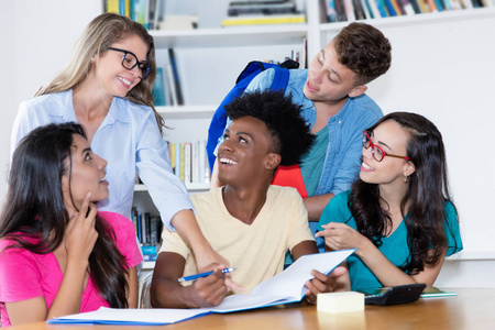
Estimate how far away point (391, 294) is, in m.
1.45
